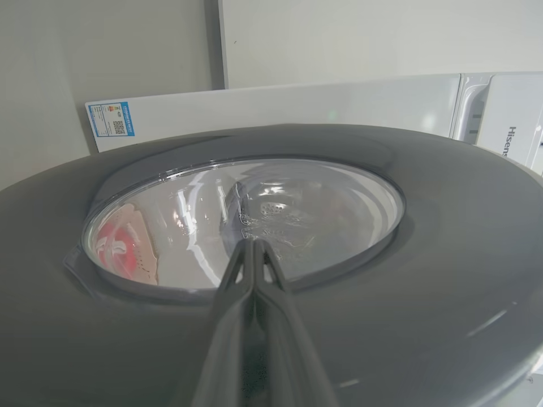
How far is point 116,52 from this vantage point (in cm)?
61.9

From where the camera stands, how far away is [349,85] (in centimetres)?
39.7

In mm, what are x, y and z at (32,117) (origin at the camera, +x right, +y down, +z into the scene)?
(-416, -150, 437)

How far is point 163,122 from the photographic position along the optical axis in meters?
0.495

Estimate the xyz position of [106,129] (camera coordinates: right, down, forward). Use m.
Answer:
(-0.338, -0.152, 0.534)

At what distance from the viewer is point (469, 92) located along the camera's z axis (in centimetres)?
36.1

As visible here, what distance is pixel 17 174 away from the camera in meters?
0.415

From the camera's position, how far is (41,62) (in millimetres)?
448

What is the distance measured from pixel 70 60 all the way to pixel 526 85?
2.434 feet

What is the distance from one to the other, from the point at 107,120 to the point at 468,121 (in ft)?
1.996

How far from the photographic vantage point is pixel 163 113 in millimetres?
487

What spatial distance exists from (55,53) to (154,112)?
226 millimetres

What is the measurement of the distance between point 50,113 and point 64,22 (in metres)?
0.190

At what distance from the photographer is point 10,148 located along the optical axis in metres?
0.405
